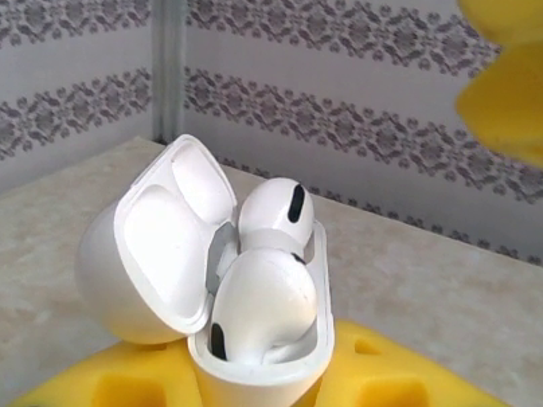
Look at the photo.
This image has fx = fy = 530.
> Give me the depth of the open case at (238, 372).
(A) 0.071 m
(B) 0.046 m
A
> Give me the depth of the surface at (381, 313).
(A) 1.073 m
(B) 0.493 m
B
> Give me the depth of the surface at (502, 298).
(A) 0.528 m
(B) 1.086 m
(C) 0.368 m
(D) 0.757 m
A
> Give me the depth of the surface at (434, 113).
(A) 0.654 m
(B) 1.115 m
A
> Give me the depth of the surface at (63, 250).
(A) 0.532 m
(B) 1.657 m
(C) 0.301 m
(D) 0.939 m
A
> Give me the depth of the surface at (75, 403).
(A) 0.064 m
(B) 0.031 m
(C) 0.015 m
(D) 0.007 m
A
